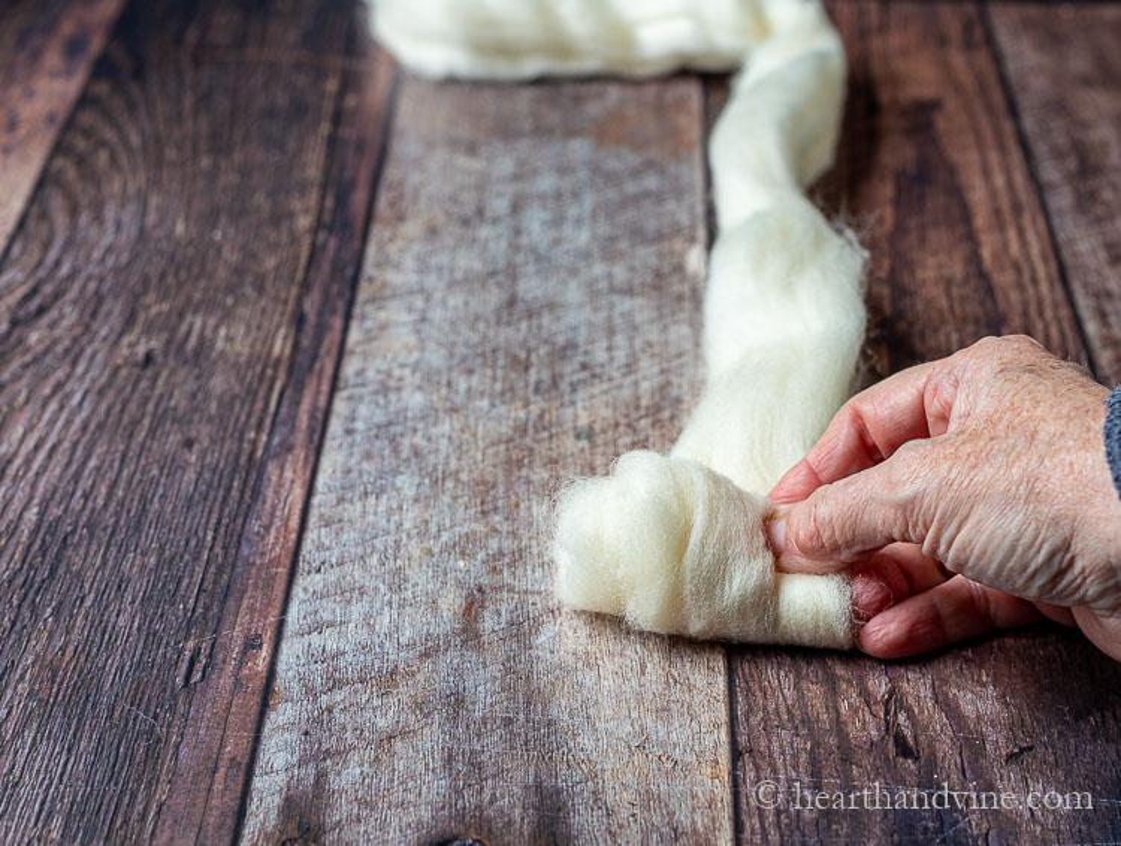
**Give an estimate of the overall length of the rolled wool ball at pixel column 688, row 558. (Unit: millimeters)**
100

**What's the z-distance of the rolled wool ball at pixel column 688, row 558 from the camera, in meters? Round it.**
0.51

